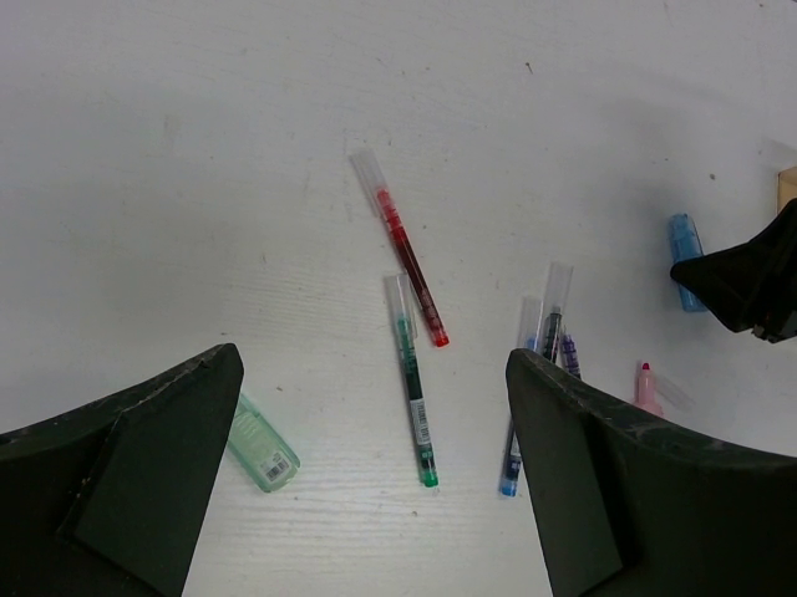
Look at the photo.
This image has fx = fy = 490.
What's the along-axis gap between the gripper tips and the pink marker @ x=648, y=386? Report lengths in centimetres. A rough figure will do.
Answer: 11
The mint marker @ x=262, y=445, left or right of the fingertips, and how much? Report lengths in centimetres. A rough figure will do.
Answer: left: 7
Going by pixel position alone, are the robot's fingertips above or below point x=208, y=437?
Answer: above
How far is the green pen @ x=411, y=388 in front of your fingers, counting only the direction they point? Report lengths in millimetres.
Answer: 78
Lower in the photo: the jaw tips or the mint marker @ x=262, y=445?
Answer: the mint marker @ x=262, y=445
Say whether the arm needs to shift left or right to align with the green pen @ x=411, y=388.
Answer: right
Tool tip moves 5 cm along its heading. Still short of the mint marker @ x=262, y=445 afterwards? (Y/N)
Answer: N
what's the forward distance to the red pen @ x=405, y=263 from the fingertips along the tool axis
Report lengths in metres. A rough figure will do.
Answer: 0.15
